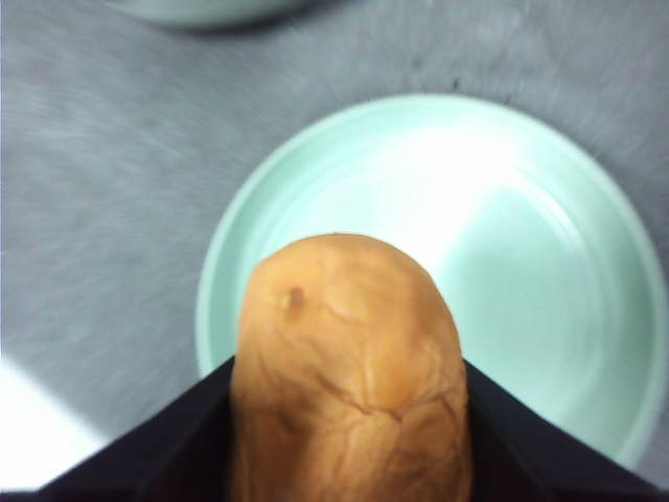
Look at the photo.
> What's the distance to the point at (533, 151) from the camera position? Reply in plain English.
The distance from the camera to the point at (533, 151) is 0.220 meters.
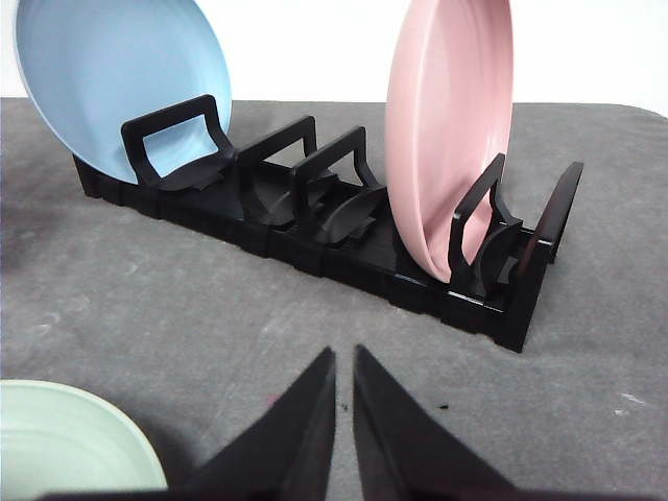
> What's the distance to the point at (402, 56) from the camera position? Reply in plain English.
The distance from the camera to the point at (402, 56) is 0.221 meters.
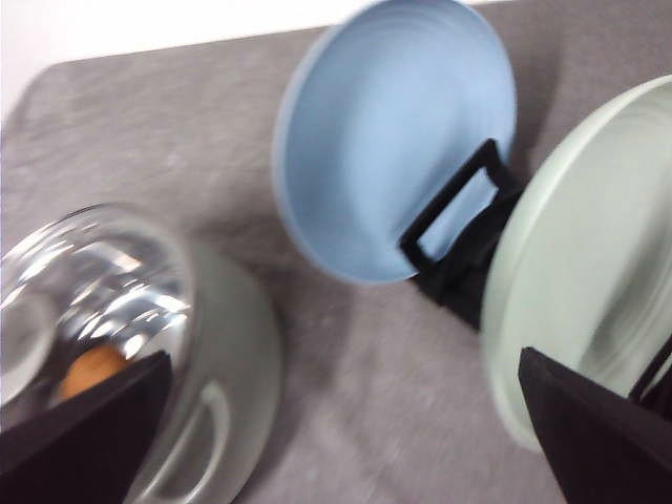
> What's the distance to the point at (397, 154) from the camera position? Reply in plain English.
The distance from the camera to the point at (397, 154) is 0.357 meters.
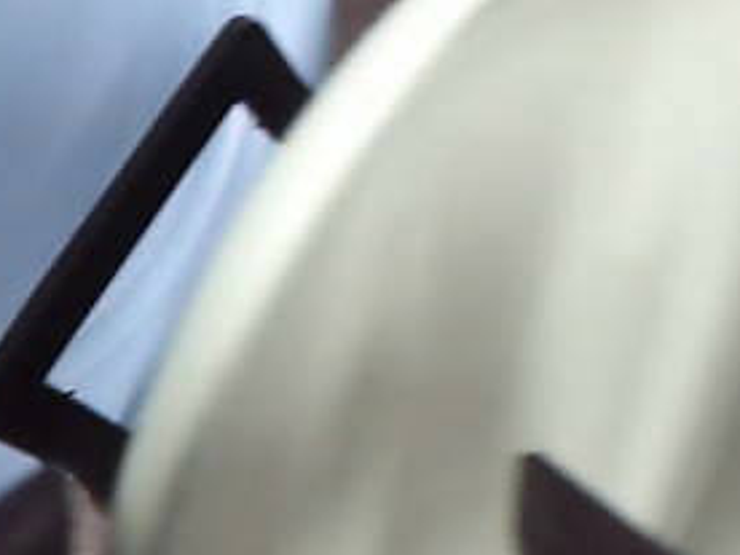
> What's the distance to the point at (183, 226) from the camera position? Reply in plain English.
The distance from the camera to the point at (183, 226) is 0.300 meters.
